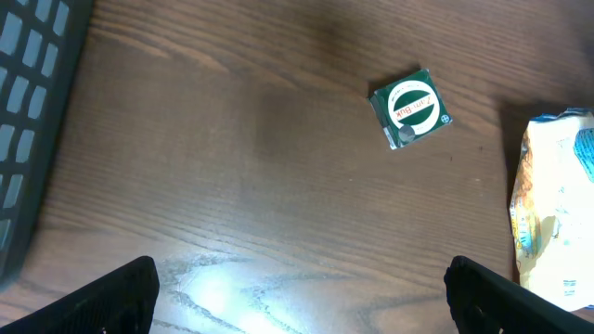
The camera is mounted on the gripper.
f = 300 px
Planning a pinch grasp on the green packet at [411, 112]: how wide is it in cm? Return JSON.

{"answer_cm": 6.4}

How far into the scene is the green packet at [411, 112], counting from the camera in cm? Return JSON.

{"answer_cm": 30.5}

